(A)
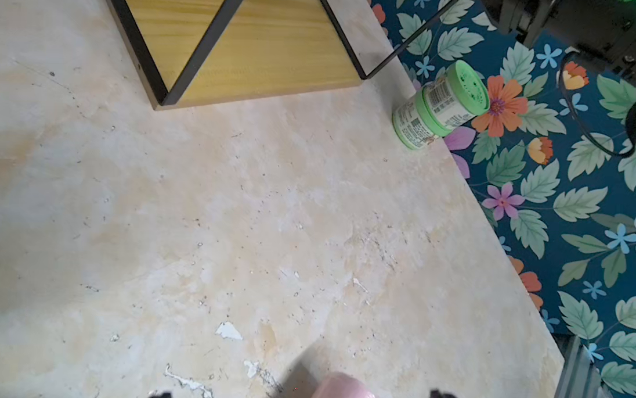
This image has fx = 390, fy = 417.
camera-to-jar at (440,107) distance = 48.9cm
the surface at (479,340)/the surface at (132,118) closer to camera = the surface at (132,118)
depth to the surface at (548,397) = 53.1cm
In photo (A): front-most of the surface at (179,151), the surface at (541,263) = the surface at (179,151)
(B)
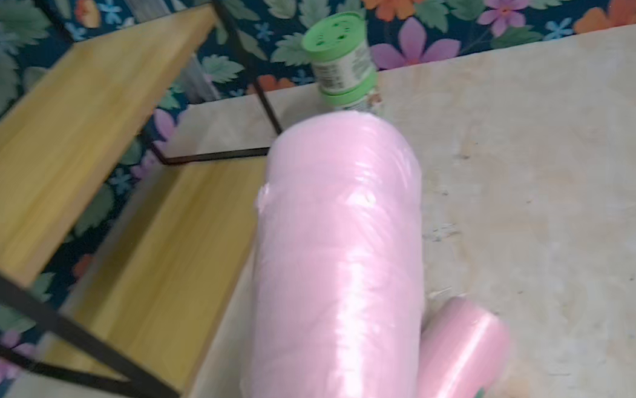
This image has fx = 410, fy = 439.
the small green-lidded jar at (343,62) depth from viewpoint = 43.4cm
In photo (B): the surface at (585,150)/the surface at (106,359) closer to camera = the surface at (106,359)
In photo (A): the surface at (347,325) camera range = 35.3cm
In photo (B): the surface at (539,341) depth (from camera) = 27.2cm
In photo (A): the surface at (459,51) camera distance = 65.0cm
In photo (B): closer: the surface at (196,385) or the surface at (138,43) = the surface at (196,385)
